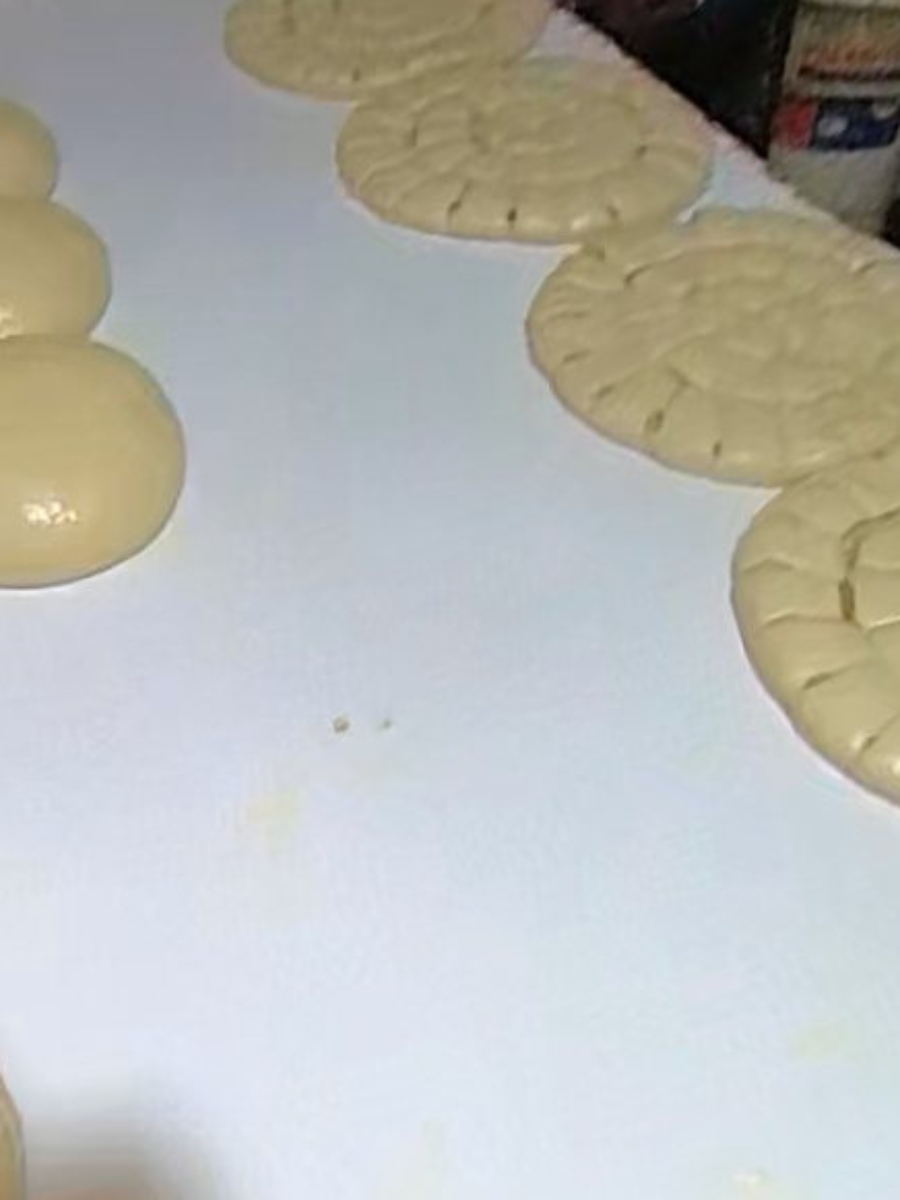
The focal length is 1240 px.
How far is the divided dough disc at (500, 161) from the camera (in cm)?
105.2
